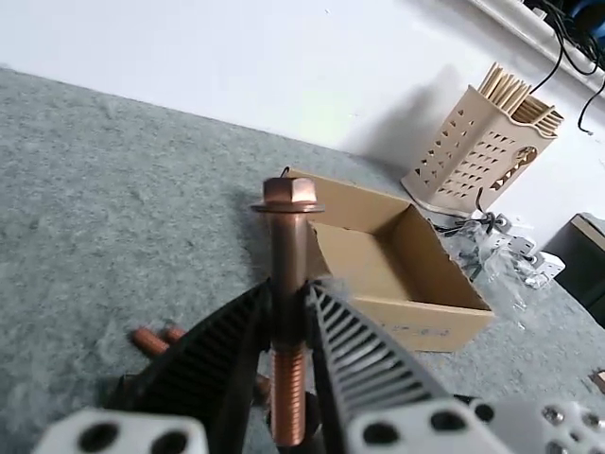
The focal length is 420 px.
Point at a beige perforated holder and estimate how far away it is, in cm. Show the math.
Pixel: (478, 148)
Edges: (440, 211), (509, 115)
Apparent span = sqrt((509 - 440)^2 + (211 - 115)^2) = 118 px
True span: about 15.4 cm
Depth = focal length * true span / apparent span = 420 * 15.4 / 118 = 54.8 cm
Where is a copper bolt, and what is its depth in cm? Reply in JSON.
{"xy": [288, 302], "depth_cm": 11.4}
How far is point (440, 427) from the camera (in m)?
0.076
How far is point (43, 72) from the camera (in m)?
0.383
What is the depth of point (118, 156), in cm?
34.8
